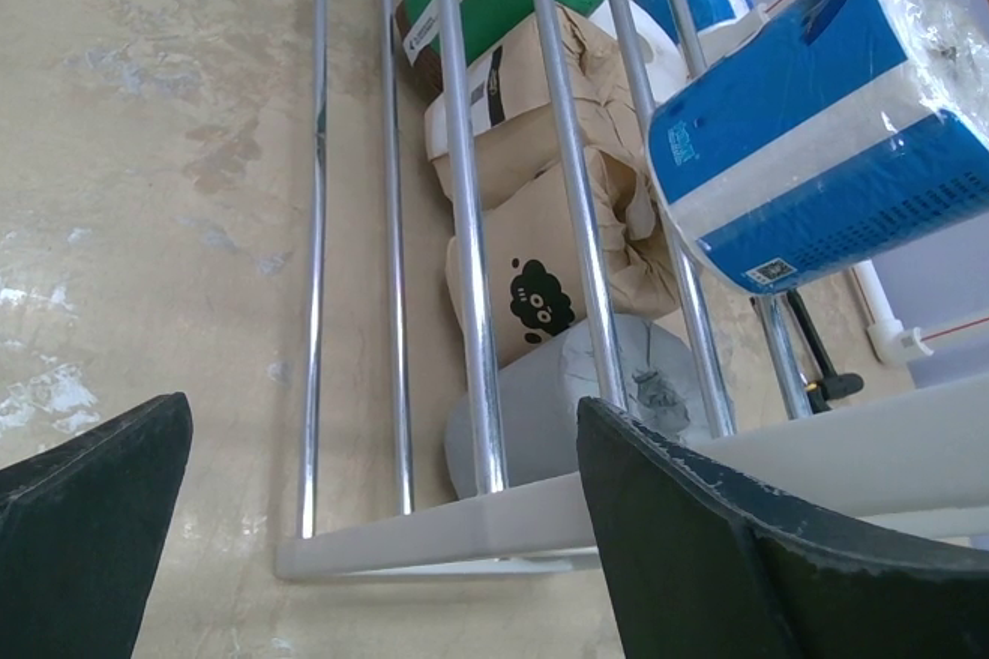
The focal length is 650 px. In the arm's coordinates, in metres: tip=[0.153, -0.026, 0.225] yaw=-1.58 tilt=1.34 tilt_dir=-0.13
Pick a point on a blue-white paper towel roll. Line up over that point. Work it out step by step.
Blue-white paper towel roll: at (848, 137)
Going straight down, the gripper lands at: (186, 527)
Offset right in the picture ≈ 0.159 m
Offset up in the picture ≈ 0.111 m
Picture right, in the arm's axes = (cos(yaw), sin(yaw)) = (cos(-1.58), sin(-1.58)) = (-0.009, -1.000)
Picture up, in the arm's axes = (-sin(yaw), cos(yaw)) = (1.000, -0.009)
Move = offset right * picture right + offset up * picture up = 0.159 * (-0.009, -1.000) + 0.111 * (1.000, -0.009) = (0.110, -0.160) m
Target = tip + move = (0.153, -0.026) + (0.110, -0.160) = (0.263, -0.186) m
Length of the move = sqrt(0.110^2 + (-0.160)^2) = 0.194 m
Lined up already (within 0.02 m)? 0.194 >= 0.02, so no
